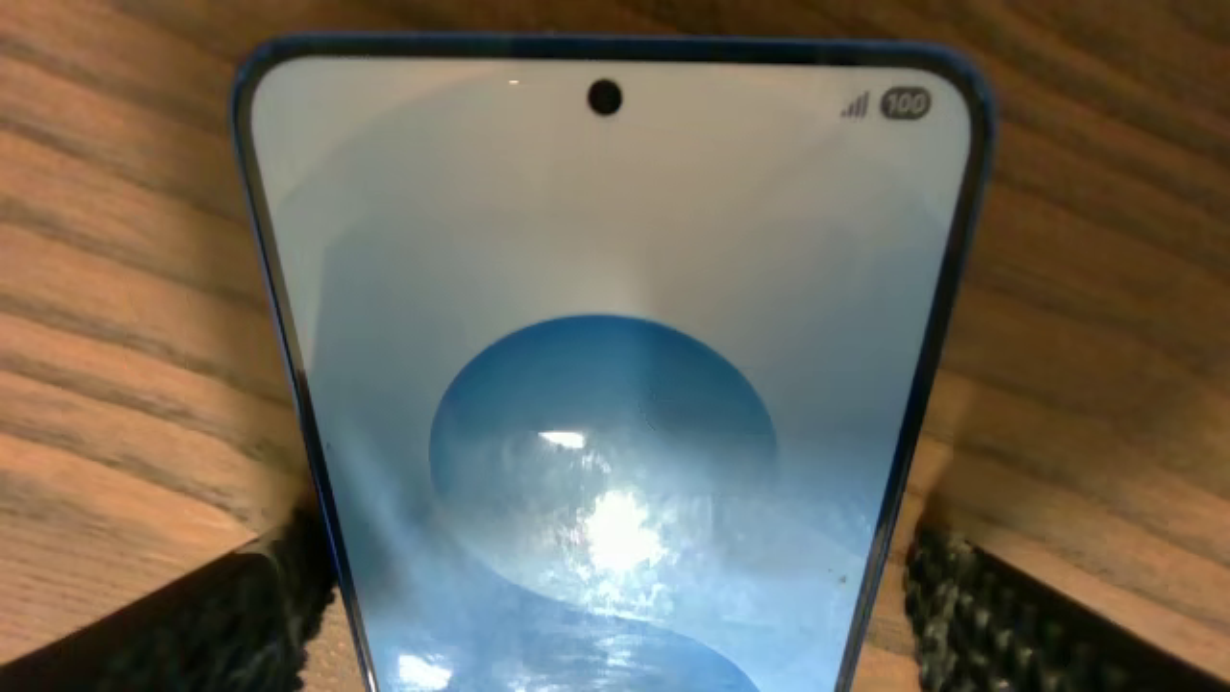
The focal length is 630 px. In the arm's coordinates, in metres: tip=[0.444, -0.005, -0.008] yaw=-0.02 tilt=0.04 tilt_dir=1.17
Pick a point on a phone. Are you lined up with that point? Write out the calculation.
Phone: pixel (612, 239)
Where the gripper would land: (613, 567)
Gap right in the picture ≈ -0.001 m
Gap up in the picture ≈ 0.052 m
Picture right, in the arm's axes = (cos(yaw), sin(yaw)) = (cos(-0.02), sin(-0.02)) = (1.000, -0.020)
Picture up, in the arm's axes = (-sin(yaw), cos(yaw)) = (0.020, 1.000)
Move = gap right × picture right + gap up × picture up = -0.001 × (1.000, -0.020) + 0.052 × (0.020, 1.000) = (0.000, 0.052) m
Goal = tip + move = (0.444, -0.005) + (0.000, 0.052) = (0.444, 0.047) m
Distance to move = √(0.000² + 0.052²) = 0.052 m
Lined up (within 0.02 m)? 0.052 ≥ 0.02, so no
